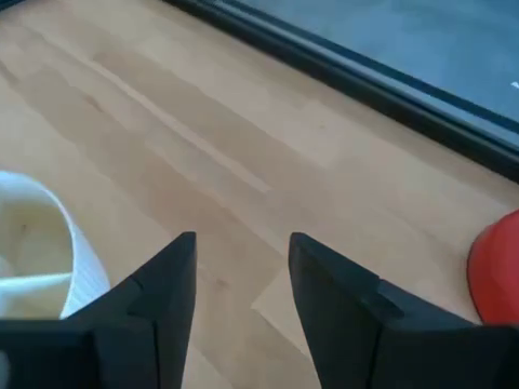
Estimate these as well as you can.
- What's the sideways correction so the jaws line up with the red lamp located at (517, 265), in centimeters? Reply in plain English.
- Measured sideways from the fingers, the position of the red lamp located at (517, 265) is 21.0 centimeters to the right.
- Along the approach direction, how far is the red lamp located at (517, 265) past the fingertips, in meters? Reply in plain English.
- Looking down the gripper's axis, the fingertips are behind the red lamp located at (517, 265) by 0.120 meters.
